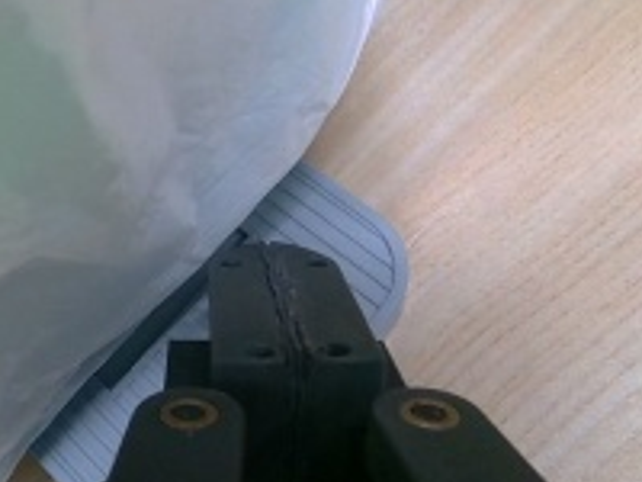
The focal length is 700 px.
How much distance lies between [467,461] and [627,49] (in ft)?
0.343

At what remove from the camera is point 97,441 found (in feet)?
0.325

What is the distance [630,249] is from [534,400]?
3.0 centimetres

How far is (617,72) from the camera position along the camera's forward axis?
139 millimetres

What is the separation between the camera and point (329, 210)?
12.7 centimetres

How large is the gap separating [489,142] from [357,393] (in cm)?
7.5

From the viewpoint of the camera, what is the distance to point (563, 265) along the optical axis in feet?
0.407

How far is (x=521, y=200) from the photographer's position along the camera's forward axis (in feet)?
0.429

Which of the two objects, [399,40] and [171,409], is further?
[399,40]

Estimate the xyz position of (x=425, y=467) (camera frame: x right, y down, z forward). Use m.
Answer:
(0.009, 0.020, 0.062)

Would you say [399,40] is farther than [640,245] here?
Yes

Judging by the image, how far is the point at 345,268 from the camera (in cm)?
12.7

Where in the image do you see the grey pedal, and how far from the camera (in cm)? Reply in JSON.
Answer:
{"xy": [335, 232], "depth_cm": 12.7}

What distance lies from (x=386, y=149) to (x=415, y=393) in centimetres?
7.4

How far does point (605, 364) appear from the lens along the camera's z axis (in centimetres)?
11.6

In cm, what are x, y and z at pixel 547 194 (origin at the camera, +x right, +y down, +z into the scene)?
(3.9, -0.8, 13.1)

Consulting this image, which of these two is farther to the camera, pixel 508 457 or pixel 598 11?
pixel 598 11

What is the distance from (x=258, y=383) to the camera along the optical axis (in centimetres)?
7.5
